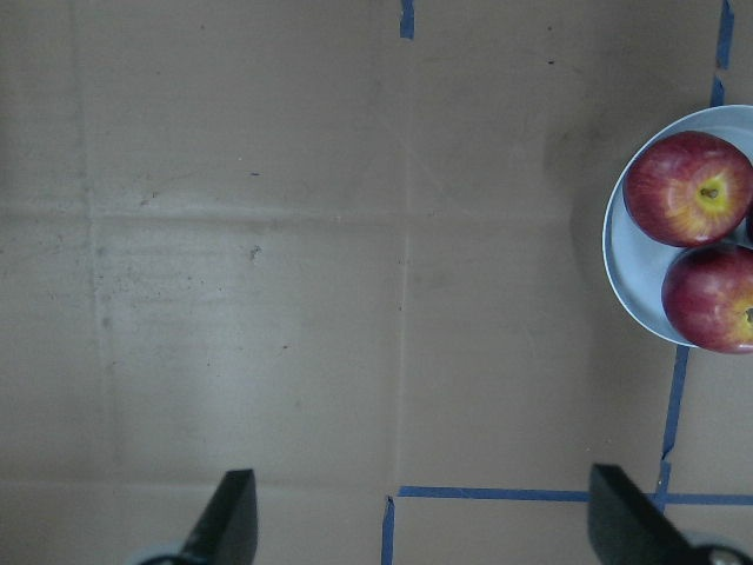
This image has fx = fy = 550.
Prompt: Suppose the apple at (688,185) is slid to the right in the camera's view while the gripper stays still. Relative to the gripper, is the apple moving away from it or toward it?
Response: Away from it

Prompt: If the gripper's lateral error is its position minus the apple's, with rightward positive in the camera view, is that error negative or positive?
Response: Negative

